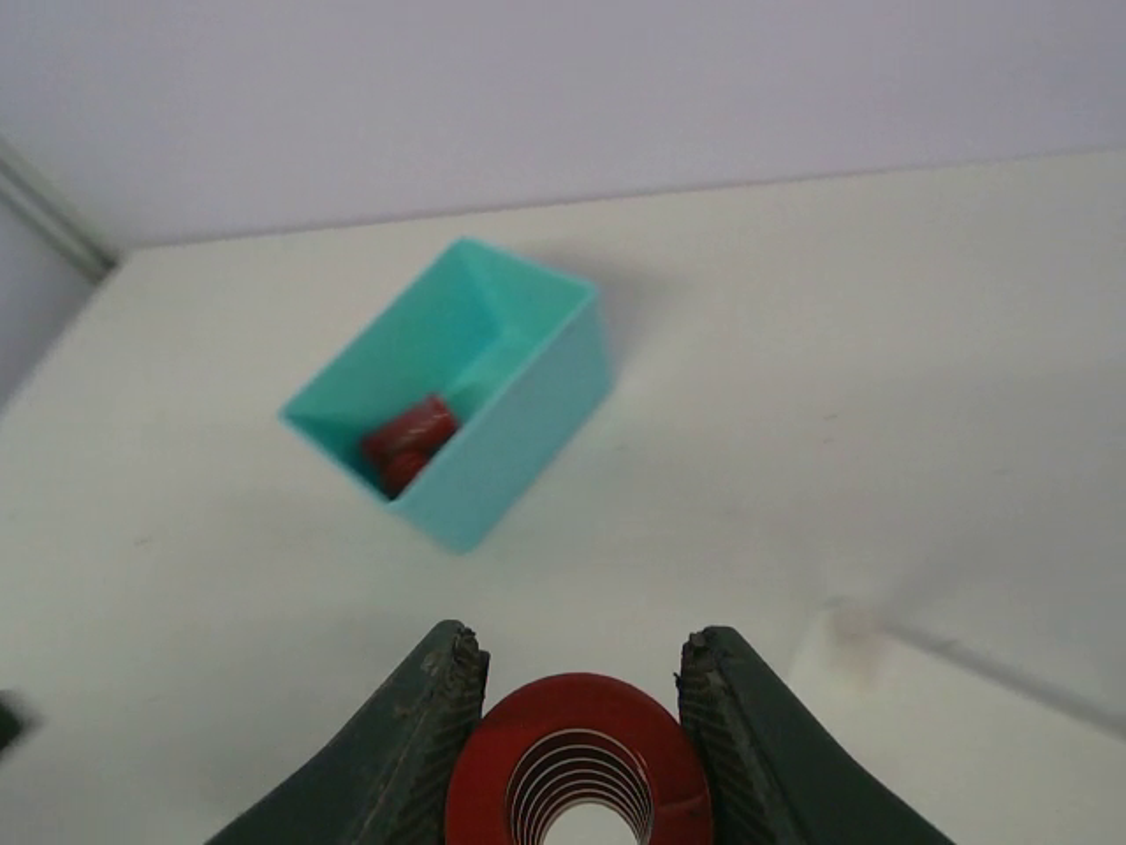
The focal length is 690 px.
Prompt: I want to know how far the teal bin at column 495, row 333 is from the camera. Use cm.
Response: Measured from the camera, the teal bin at column 495, row 333 is 43.2 centimetres away.

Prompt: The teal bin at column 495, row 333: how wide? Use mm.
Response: The physical width of the teal bin at column 495, row 333 comes out to 159 millimetres.

